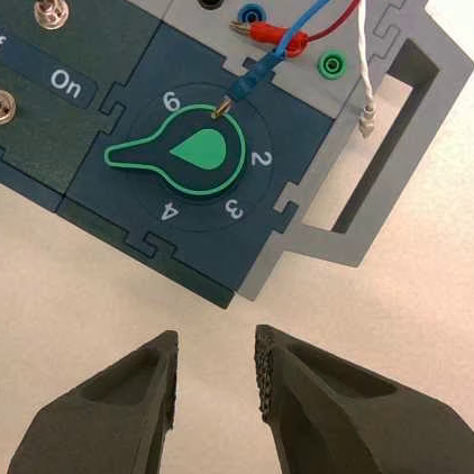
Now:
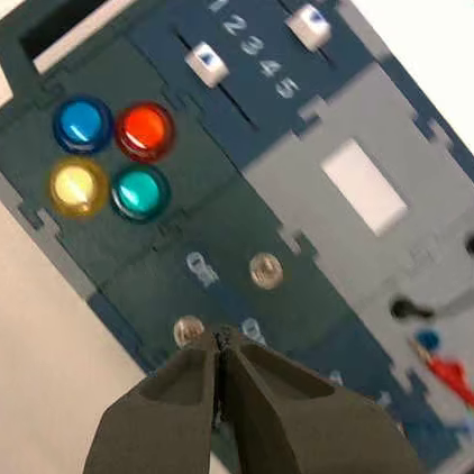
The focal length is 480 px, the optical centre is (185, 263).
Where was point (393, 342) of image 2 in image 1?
[216, 35]
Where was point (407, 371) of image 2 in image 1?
[241, 60]
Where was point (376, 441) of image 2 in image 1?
on the gripper
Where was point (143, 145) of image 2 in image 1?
out of view
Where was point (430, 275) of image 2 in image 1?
out of view
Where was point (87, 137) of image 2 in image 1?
out of view
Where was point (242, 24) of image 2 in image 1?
out of view
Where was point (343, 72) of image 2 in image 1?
out of view
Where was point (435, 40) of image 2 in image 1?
out of view
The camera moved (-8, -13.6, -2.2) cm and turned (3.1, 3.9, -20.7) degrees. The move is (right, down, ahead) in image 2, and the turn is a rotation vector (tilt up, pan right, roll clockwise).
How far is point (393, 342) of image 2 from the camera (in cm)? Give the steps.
Same point in image 1: (216, 35)
Lens distortion: small
Corrected for the turn = (216, 35) rotated by (-3.1, -3.9, 20.7) degrees = (255, 86)
Shift in y = 86 - 342 = -256 px
Pixels from centre = 86 - 263 = -177 px
Depth = (focal length * move down - pixels from centre * move ahead) / shift = (480 * (-13.6) - (-177) * (-2.2)) / (-256) = (-6528 - 389.4) / (-256) = -6917.4 / (-256) = 27.0 cm
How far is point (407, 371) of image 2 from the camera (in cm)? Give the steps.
Same point in image 1: (241, 60)
Lens distortion: small
Corrected for the turn = (241, 60) rotated by (-3.1, -3.9, 20.7) degrees = (269, 117)
Shift in y = 117 - 371 = -254 px
Pixels from centre = 117 - 263 = -146 px
Depth = (focal length * move down - pixels from centre * move ahead) / shift = (480 * (-13.6) - (-146) * (-2.2)) / (-254) = (-6528 - 321.2) / (-254) = -6849.2 / (-254) = 27.0 cm
